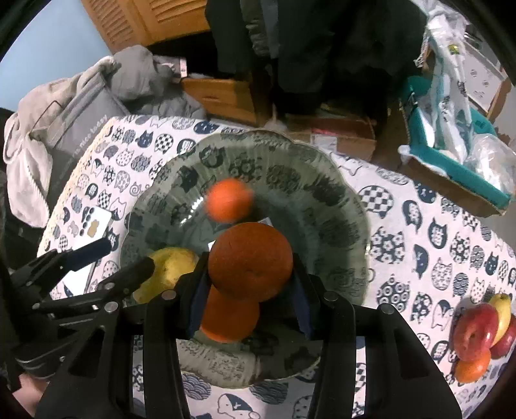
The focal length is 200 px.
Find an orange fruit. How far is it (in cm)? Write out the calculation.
Position in the image: (230, 198)
Edges: (206, 200), (252, 200)
Size in the image = 252 - 206 = 46 px
Actual size ≈ 4.3 cm
Depth = focal length × actual size / size in the image = 200 × 4.3 / 46 = 18.7 cm
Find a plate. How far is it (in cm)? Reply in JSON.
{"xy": [300, 190], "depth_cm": 21.4}
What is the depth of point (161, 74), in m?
0.53
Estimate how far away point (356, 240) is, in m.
0.14
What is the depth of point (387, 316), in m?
0.06
